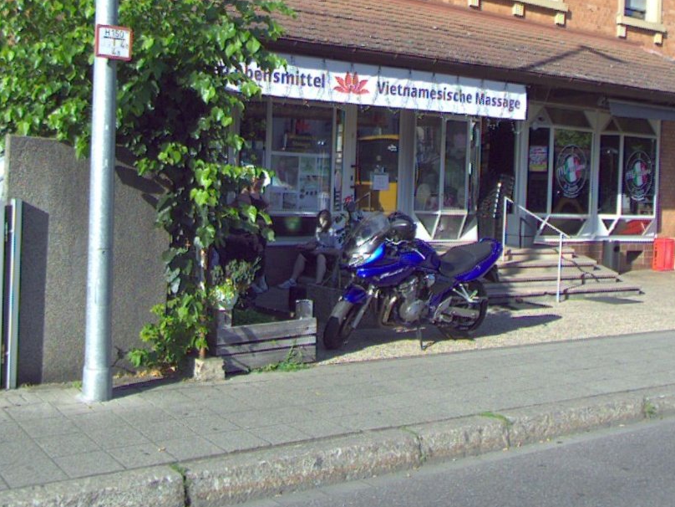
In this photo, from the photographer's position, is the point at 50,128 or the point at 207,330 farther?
the point at 207,330

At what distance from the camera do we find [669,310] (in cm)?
1090

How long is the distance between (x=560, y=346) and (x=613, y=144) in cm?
911

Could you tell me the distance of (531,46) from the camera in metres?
13.3

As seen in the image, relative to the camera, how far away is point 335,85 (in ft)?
33.9

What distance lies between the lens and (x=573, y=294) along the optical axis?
1190cm

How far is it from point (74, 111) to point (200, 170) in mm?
1245

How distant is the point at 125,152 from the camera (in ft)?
19.1

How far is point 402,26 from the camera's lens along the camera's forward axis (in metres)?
11.6

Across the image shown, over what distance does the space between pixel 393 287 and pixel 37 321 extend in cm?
340

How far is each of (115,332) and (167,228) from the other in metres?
0.85

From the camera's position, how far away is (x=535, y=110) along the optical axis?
14.9 metres

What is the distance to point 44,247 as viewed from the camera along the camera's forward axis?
540cm

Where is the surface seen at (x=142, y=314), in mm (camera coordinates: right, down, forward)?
(-1457, 439, 6032)

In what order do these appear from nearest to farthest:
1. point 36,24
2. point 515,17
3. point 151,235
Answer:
point 151,235 → point 36,24 → point 515,17

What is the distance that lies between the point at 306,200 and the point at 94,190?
6.81 metres

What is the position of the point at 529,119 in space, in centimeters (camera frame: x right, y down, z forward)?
(328, -226, 1486)

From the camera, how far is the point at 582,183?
15.6 meters

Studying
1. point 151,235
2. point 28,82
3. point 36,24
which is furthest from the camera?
point 36,24

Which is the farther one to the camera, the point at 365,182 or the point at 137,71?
the point at 365,182

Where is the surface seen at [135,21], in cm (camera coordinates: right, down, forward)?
(-154, -170, 605)

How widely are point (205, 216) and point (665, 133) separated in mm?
13909
